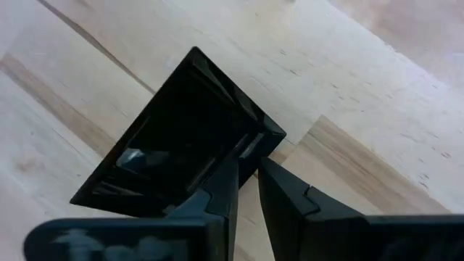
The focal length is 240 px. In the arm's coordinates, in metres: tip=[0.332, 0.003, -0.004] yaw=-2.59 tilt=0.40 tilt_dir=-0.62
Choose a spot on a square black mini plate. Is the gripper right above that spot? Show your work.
Square black mini plate: pixel (200, 125)
Spot straight below the gripper: (253, 169)
Offset right in the image ≈ -0.022 m
Offset up in the image ≈ 0.019 m
Image right, in the arm's axes = (cos(yaw), sin(yaw)) = (cos(-2.59), sin(-2.59)) = (-0.852, -0.524)
Image up, in the arm's axes = (-sin(yaw), cos(yaw)) = (0.524, -0.852)
Move = offset right × image right + offset up × image up = -0.022 × (-0.852, -0.524) + 0.019 × (0.524, -0.852) = (0.029, -0.005) m
New position = tip + move = (0.332, 0.003) + (0.029, -0.005) = (0.361, -0.002) m
Distance to move = √(0.029² + (-0.005)²) = 0.029 m
Lined up (within 0.02 m)? 0.029 ≥ 0.02, so no
